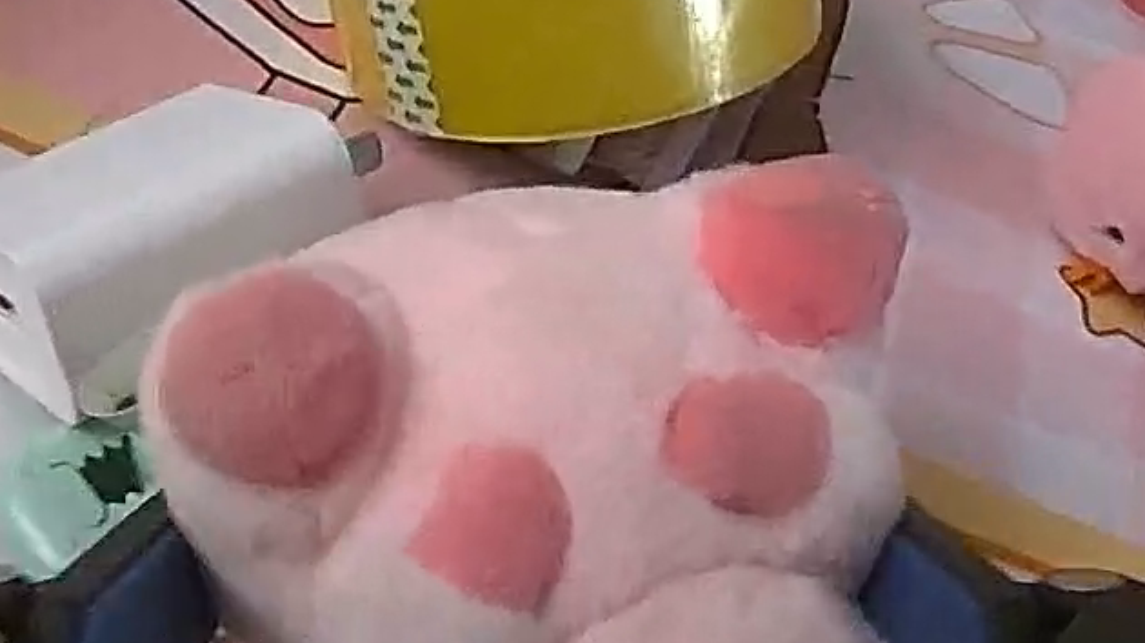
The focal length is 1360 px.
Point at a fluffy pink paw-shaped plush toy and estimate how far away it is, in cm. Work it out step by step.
Position in the image: (538, 496)
Edges: (205, 562), (899, 509)
Apparent size = sqrt((899 - 205)**2 + (562 - 509)**2) = 696 px
Physical size ~ 6.5 cm
Distance = focal length * physical size / apparent size = 1360 * 6.5 / 696 = 12.7 cm
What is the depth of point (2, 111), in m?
0.232
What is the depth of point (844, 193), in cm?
13.4
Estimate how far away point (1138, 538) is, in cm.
22.3
